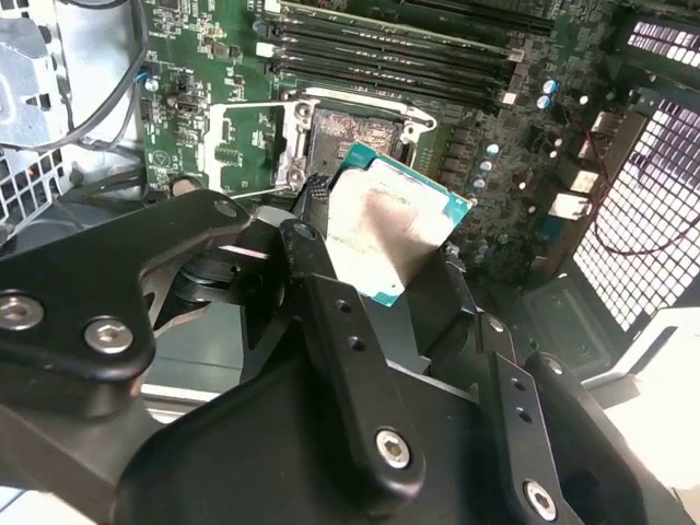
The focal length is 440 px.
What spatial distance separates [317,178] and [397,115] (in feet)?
0.532

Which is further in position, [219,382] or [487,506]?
[219,382]

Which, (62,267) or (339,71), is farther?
(339,71)

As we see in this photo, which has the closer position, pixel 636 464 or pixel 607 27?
pixel 636 464

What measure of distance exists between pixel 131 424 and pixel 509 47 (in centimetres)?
27.9

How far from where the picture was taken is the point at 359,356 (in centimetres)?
7.6

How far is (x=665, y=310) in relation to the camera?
20.1cm

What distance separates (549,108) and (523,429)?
255 mm

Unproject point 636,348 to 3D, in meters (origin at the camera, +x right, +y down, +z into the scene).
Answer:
(0.147, 0.045, 0.219)

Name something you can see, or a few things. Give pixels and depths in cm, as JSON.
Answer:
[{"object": "cpu cover", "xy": [296, 149], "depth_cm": 29.2}]

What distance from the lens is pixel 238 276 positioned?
105mm

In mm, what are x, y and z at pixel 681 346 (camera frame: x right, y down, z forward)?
(168, 43, 216)

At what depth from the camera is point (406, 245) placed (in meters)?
0.148

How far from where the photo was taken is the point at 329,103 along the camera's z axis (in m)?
0.280

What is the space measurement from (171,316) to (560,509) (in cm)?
8.1

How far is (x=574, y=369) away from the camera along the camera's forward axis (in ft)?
0.807

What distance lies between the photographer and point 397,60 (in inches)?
10.41

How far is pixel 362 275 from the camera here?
0.155 meters
